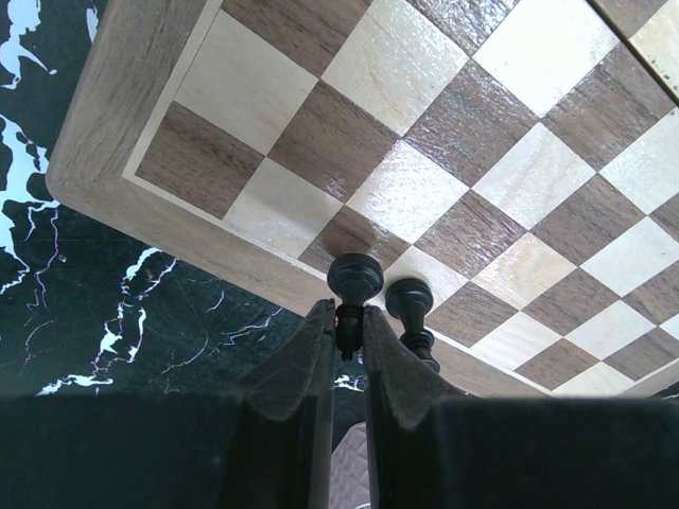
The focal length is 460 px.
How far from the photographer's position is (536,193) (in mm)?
154

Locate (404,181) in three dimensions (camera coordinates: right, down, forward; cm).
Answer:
(2.2, -2.4, 15.1)

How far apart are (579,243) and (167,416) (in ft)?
0.558

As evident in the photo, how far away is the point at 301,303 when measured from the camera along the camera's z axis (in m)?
0.186

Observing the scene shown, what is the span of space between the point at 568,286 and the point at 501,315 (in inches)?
1.14

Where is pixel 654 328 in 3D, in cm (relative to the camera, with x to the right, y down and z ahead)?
(14.2, 3.3, 20.0)

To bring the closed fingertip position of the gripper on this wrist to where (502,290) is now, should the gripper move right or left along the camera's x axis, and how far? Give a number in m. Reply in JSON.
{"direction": "right", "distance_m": 0.063}

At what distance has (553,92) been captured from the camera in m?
0.132

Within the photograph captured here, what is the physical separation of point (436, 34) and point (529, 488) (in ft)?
0.393

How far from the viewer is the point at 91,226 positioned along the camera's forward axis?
7.50 inches

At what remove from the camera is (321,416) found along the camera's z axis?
7.4 cm

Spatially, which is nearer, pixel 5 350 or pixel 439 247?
pixel 439 247

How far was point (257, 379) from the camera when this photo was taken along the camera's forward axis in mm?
85

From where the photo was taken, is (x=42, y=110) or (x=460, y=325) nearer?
(x=42, y=110)

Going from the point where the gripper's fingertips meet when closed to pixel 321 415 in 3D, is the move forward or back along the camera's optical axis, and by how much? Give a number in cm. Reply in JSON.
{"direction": "back", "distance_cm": 7.5}

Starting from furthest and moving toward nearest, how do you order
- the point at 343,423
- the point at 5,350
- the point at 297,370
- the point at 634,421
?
the point at 343,423 → the point at 5,350 → the point at 297,370 → the point at 634,421

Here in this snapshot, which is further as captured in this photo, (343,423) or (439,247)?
(343,423)

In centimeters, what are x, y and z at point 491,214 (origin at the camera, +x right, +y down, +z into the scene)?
(5.4, -1.4, 16.0)

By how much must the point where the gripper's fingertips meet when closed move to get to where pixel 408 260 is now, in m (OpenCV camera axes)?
(0.023, -0.017, 0.023)

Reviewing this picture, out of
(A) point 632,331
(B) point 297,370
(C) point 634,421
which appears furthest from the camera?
(A) point 632,331

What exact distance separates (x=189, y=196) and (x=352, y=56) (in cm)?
6.9

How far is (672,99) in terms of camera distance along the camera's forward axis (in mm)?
134

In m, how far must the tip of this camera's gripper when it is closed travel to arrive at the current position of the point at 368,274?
0.017

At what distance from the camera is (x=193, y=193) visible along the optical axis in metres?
0.153

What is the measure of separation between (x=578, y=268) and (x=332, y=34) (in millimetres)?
128

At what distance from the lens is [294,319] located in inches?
8.95

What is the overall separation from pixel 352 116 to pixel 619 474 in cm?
12.1
